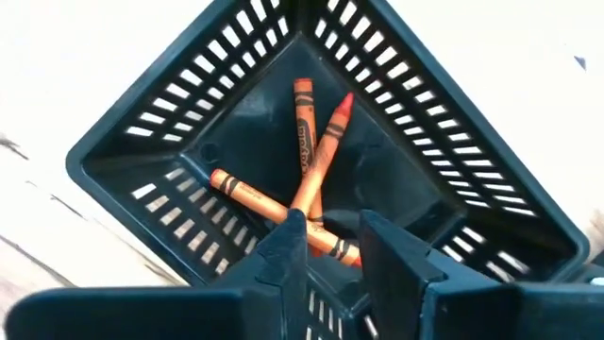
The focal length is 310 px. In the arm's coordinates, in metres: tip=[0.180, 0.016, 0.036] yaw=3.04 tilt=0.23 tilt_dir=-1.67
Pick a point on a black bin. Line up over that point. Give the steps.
Black bin: at (427, 168)
Spot straight below the gripper: (328, 194)
Error right in the picture ≈ 0.049 m
Error up in the picture ≈ 0.013 m
Picture right, in the arm's axes = (cos(yaw), sin(yaw)) = (cos(3.04), sin(3.04)) = (-0.995, 0.101)
Picture up, in the arm's axes = (-sin(yaw), cos(yaw)) = (-0.101, -0.995)
Move = error right × picture right + error up × picture up = 0.049 × (-0.995, 0.101) + 0.013 × (-0.101, -0.995) = (-0.050, -0.008) m
Target = tip + move = (0.180, 0.016) + (-0.050, -0.008) = (0.130, 0.008) m
Distance to move = √((-0.050)² + (-0.008)²) = 0.051 m
Lined up before the move (within 0.02 m)? 0.051 ≥ 0.02, so no
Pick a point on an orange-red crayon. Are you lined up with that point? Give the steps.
Orange-red crayon: at (332, 246)
Spot straight below the gripper: (328, 194)
Error right in the picture ≈ 0.000 m
Error up in the picture ≈ -0.021 m
Picture right, in the arm's axes = (cos(yaw), sin(yaw)) = (cos(3.04), sin(3.04)) = (-0.995, 0.101)
Picture up, in the arm's axes = (-sin(yaw), cos(yaw)) = (-0.101, -0.995)
Move = error right × picture right + error up × picture up = 0.000 × (-0.995, 0.101) + (-0.021) × (-0.101, -0.995) = (0.002, 0.021) m
Target = tip + move = (0.180, 0.016) + (0.002, 0.021) = (0.182, 0.037) m
Distance to move = √(0.002² + 0.021²) = 0.021 m
Lined up (within 0.02 m)? 0.021 ≥ 0.02, so no
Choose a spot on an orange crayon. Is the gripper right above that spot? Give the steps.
Orange crayon: at (303, 84)
Spot straight below the gripper: (328, 194)
Error right in the picture ≈ -0.013 m
Error up in the picture ≈ 0.053 m
Picture right, in the arm's axes = (cos(yaw), sin(yaw)) = (cos(3.04), sin(3.04)) = (-0.995, 0.101)
Picture up, in the arm's axes = (-sin(yaw), cos(yaw)) = (-0.101, -0.995)
Move = error right × picture right + error up × picture up = -0.013 × (-0.995, 0.101) + 0.053 × (-0.101, -0.995) = (0.008, -0.054) m
Target = tip + move = (0.180, 0.016) + (0.008, -0.054) = (0.188, -0.038) m
Distance to move = √(0.008² + (-0.054)²) = 0.055 m
Lined up (within 0.02 m)? 0.055 ≥ 0.02, so no
